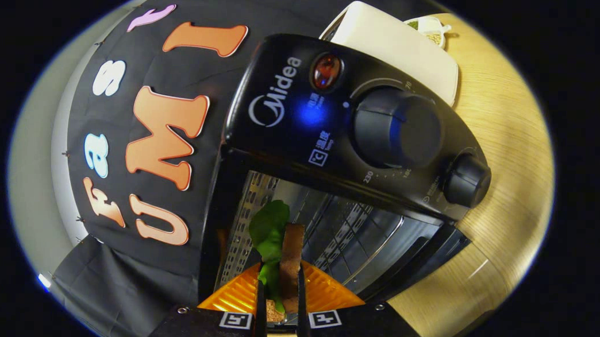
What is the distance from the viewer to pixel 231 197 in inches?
2.96

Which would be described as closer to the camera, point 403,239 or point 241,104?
point 241,104

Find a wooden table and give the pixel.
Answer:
[503, 144]

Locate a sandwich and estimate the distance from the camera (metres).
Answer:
[289,259], 0.117 metres

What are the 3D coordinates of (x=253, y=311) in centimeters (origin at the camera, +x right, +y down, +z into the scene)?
(-2.1, 8.3, 6.6)

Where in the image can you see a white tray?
(399, 43)

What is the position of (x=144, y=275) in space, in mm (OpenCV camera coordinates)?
(-799, 623, 561)

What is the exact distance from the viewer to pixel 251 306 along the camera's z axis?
0.070 meters

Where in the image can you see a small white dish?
[431,28]

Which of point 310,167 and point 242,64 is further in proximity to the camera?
point 242,64

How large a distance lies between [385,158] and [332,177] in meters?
0.023

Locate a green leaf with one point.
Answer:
(268,230)

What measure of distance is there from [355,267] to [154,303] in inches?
38.40

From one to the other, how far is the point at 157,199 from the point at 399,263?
75.5 centimetres

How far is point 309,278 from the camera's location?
0.345 feet

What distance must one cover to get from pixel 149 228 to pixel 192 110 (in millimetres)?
623

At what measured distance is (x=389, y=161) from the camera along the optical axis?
69 mm

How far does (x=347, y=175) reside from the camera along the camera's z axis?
0.076 meters

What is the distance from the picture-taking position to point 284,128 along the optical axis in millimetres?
66

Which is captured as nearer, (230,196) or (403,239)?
(230,196)

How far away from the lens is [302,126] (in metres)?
0.066

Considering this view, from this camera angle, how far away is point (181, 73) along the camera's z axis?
0.419m

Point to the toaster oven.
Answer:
(342, 144)
